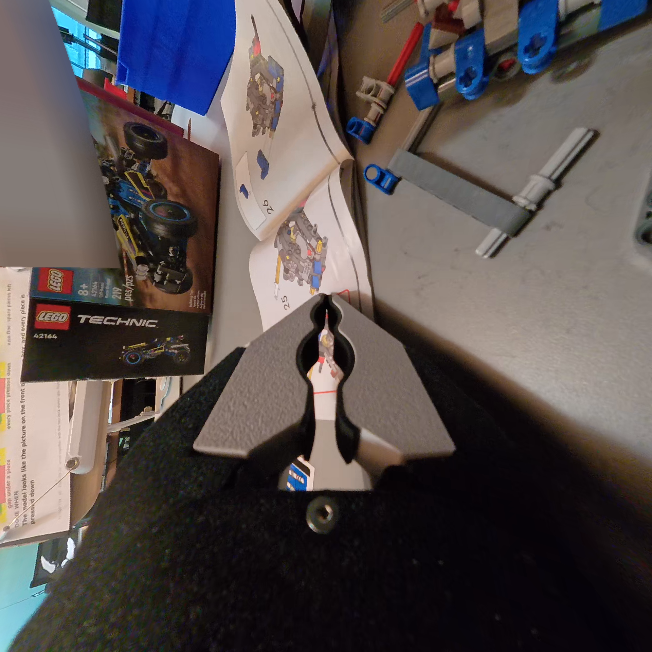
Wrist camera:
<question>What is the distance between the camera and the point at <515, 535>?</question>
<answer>Approximately 5.1 cm.</answer>
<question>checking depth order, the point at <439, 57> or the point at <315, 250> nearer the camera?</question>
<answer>The point at <439, 57>.</answer>
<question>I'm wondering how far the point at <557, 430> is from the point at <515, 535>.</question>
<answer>Approximately 4.2 cm.</answer>
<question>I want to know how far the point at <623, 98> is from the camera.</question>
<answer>Approximately 7.2 cm.</answer>
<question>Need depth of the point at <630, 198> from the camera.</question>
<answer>Approximately 7.0 cm.</answer>
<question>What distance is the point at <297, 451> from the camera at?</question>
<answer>Approximately 7.2 cm.</answer>
